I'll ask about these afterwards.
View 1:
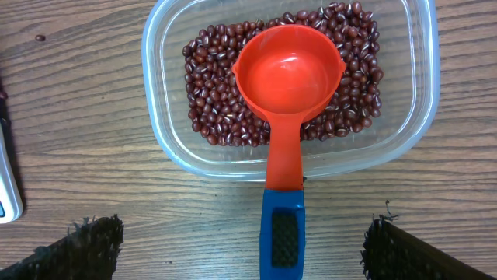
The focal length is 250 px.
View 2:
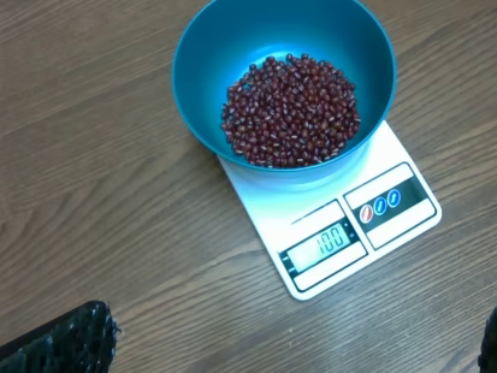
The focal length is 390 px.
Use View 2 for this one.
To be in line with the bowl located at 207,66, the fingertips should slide 83 mm to the left.
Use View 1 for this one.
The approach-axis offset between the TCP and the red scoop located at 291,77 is 98 mm.
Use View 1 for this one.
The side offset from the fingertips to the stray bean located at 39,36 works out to 191 mm to the left.
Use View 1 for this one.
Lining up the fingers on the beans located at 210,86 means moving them 26 mm to the left and 31 mm up.
